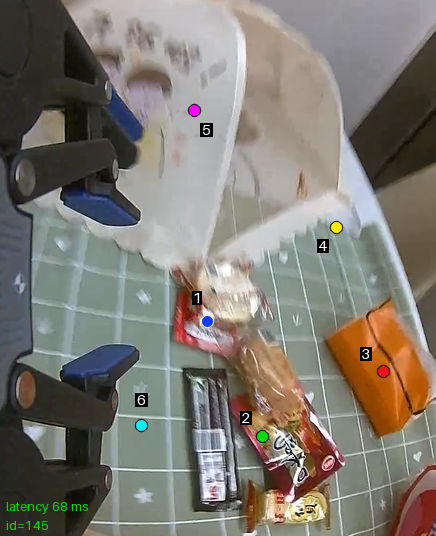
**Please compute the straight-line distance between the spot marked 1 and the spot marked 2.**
Around 136 millimeters.

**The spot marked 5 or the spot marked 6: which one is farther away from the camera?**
The spot marked 5.

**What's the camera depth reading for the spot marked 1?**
Around 389 millimeters.

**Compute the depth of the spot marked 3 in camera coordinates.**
Around 386 millimeters.

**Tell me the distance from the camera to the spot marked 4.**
Around 616 millimeters.

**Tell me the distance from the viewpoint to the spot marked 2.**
Around 329 millimeters.

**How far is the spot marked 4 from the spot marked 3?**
Around 303 millimeters.

